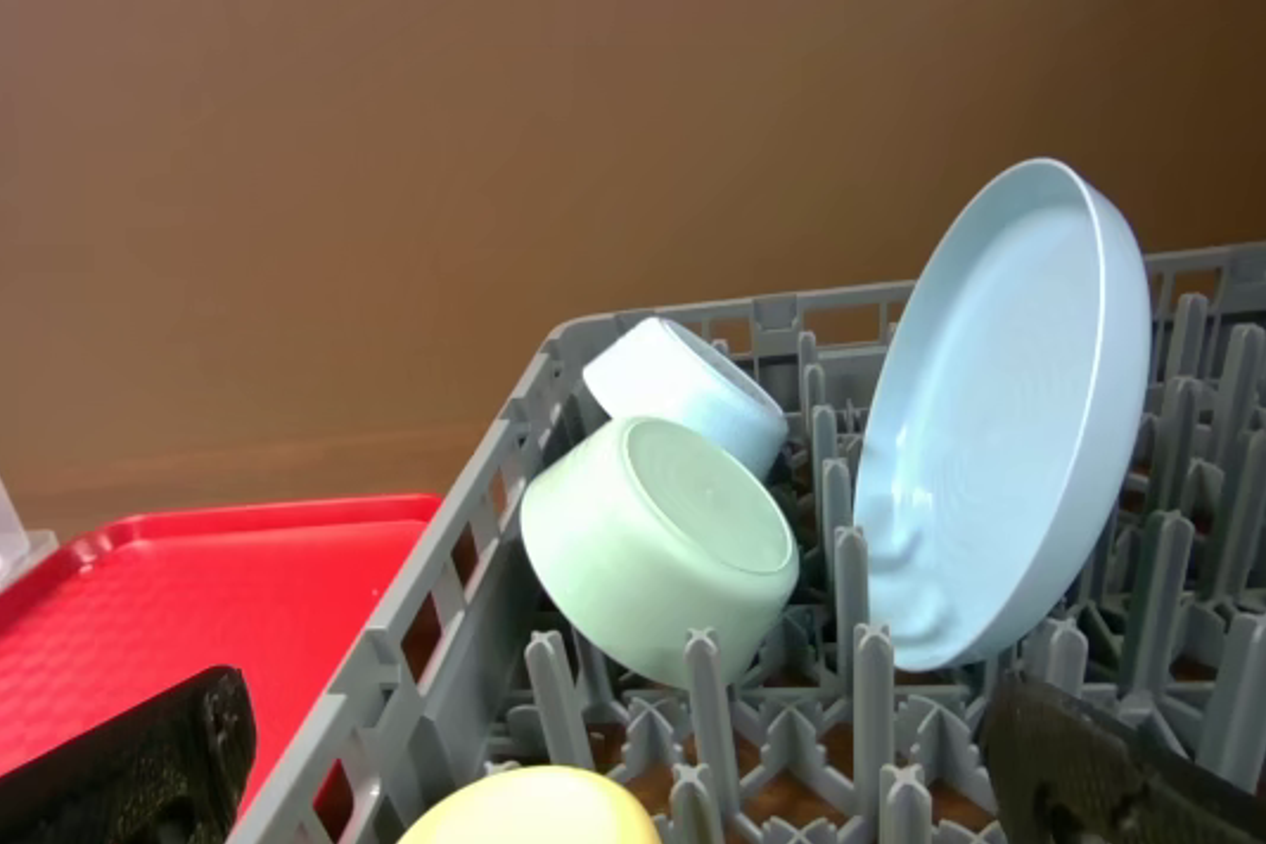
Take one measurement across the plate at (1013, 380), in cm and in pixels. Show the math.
Real size ≈ 16.7 cm
Edges: (942, 664), (1067, 167)
Apparent size = sqrt((1067 - 942)^2 + (664 - 167)^2) = 512 px
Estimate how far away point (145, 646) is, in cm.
43.8
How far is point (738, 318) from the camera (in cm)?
51.6
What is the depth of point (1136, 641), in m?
0.285
